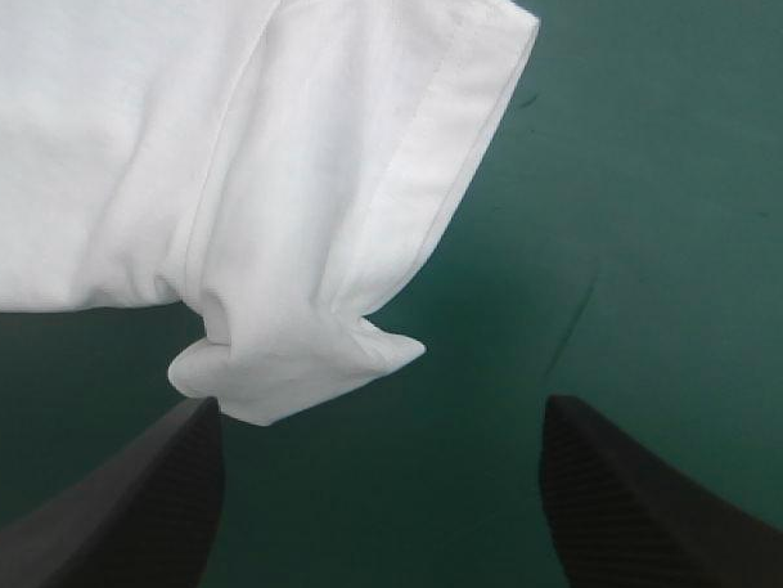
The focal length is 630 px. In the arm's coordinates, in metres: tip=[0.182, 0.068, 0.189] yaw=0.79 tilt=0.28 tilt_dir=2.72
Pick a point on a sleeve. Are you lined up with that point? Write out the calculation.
Sleeve: at (369, 99)
Spot straight below the gripper: (402, 338)
Gap right in the picture ≈ -0.014 m
Gap up in the picture ≈ 0.083 m
Picture right, in the arm's axes = (cos(yaw), sin(yaw)) = (cos(0.79), sin(0.79)) = (0.704, 0.710)
Picture up, in the arm's axes = (-sin(yaw), cos(yaw)) = (-0.710, 0.704)
Move = gap right × picture right + gap up × picture up = -0.014 × (0.704, 0.710) + 0.083 × (-0.710, 0.704) = (-0.069, 0.048) m
New position = tip + move = (0.182, 0.068) + (-0.069, 0.048) = (0.113, 0.116) m
Distance to move = √((-0.069)² + 0.048²) = 0.084 m
Lined up (within 0.02 m)? 0.084 ≥ 0.02, so no
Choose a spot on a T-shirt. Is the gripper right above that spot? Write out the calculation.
T-shirt: at (259, 160)
Spot straight below the gripper: (402, 338)
Gap right in the picture ≈ -0.050 m
Gap up in the picture ≈ 0.060 m
Picture right, in the arm's axes = (cos(yaw), sin(yaw)) = (cos(0.79), sin(0.79)) = (0.704, 0.710)
Picture up, in the arm's axes = (-sin(yaw), cos(yaw)) = (-0.710, 0.704)
Move = gap right × picture right + gap up × picture up = -0.050 × (0.704, 0.710) + 0.060 × (-0.710, 0.704) = (-0.078, 0.007) m
New position = tip + move = (0.182, 0.068) + (-0.078, 0.007) = (0.104, 0.075) m
Distance to move = √((-0.078)² + 0.007²) = 0.078 m
Lined up (within 0.02 m)? 0.078 ≥ 0.02, so no
